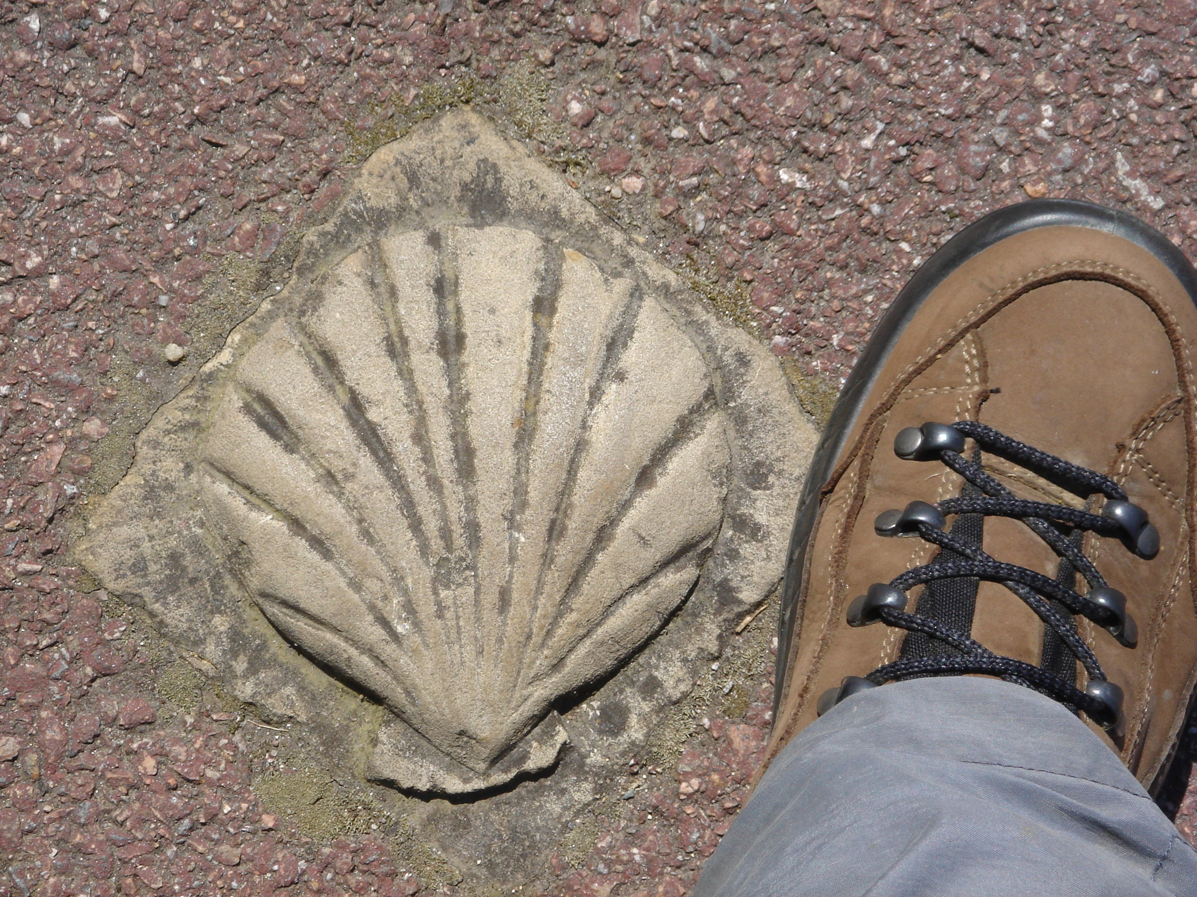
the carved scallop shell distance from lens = 283mm.
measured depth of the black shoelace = 282mm.
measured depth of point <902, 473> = 298mm.
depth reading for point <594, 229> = 309mm.
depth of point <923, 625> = 281mm.
